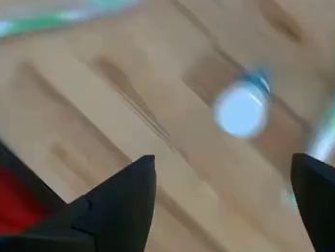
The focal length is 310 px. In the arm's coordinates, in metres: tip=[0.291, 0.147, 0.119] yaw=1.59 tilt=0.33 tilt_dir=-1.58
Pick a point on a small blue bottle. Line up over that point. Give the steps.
Small blue bottle: pixel (243, 110)
Spot straight below the gripper: (249, 125)
Gap right in the picture ≈ -0.004 m
Gap up in the picture ≈ 0.006 m
Picture right, in the arm's axes = (cos(yaw), sin(yaw)) = (cos(1.59), sin(1.59)) = (-0.019, 1.000)
Picture up, in the arm's axes = (-sin(yaw), cos(yaw)) = (-1.000, -0.019)
Move = gap right × picture right + gap up × picture up = -0.004 × (-0.019, 1.000) + 0.006 × (-1.000, -0.019) = (-0.006, -0.004) m
New position = tip + move = (0.291, 0.147) + (-0.006, -0.004) = (0.285, 0.143) m
Length of the move = √((-0.006)² + (-0.004)²) = 0.007 m
Lined up already (within 0.02 m)? 0.007 < 0.02, so yes
